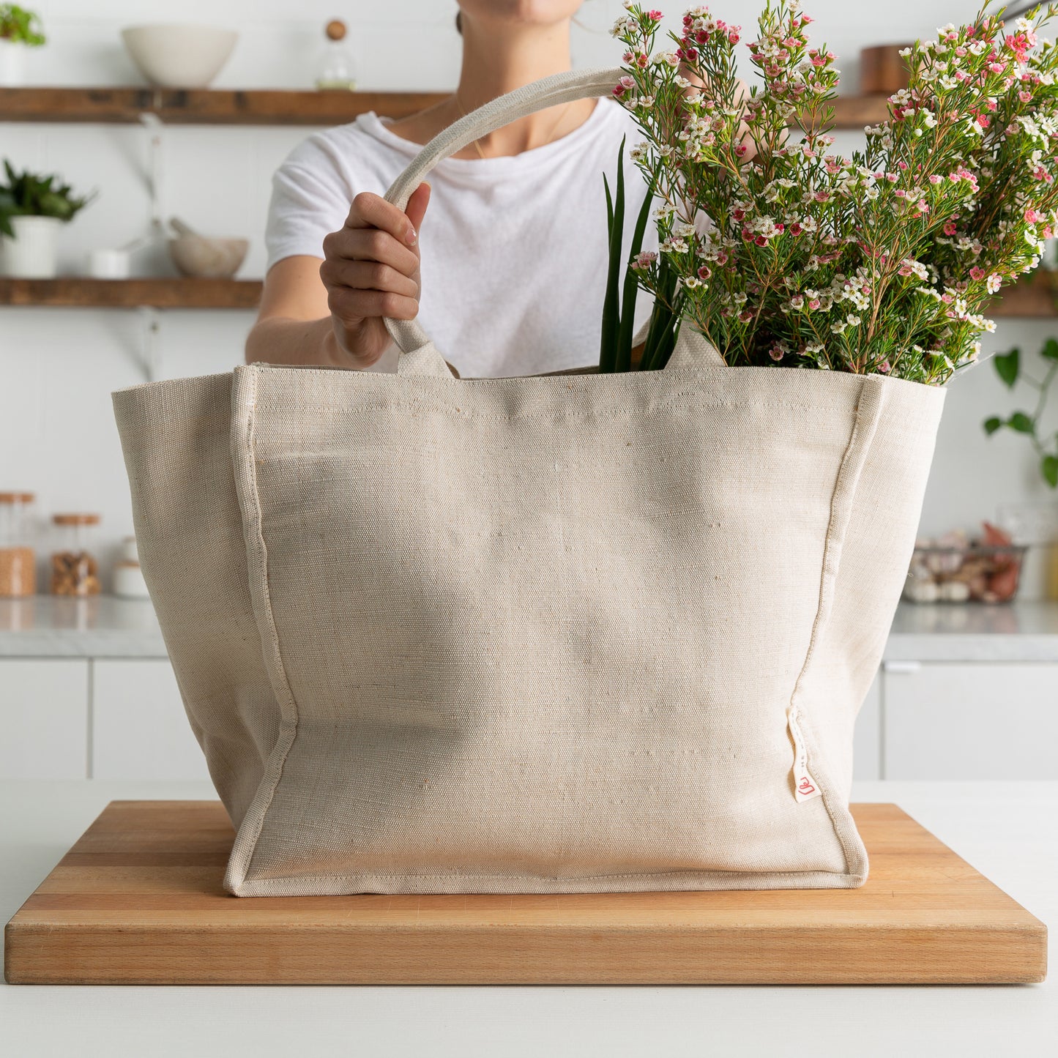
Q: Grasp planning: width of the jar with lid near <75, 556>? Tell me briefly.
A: Maybe 0.07 metres.
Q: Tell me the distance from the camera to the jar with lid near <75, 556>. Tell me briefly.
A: About 3.15 metres.
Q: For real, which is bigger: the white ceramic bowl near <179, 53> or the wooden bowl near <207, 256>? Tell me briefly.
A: It's the white ceramic bowl.
